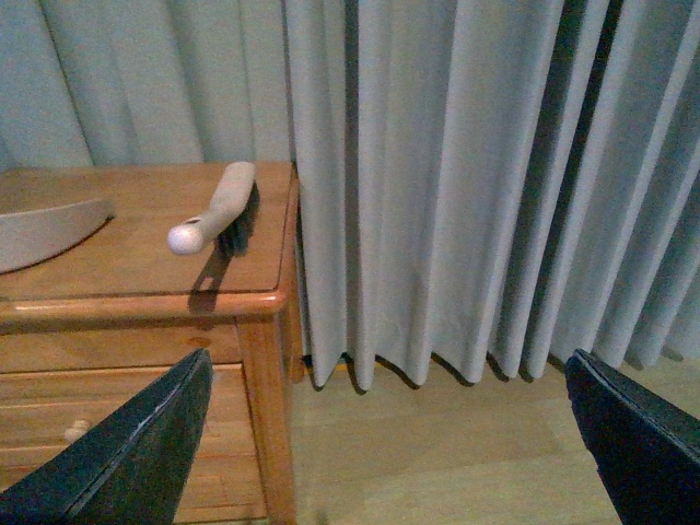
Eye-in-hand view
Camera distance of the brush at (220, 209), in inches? Maybe 15.9 inches.
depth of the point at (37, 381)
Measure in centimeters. I'd estimate 46.4 centimeters.
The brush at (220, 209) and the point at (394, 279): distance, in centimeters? Around 52.4 centimeters, point to point.
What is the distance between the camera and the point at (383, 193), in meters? It's roughly 0.768 meters from the lens.
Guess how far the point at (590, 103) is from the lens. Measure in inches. Close to 27.7 inches.
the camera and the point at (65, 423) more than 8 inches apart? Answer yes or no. yes
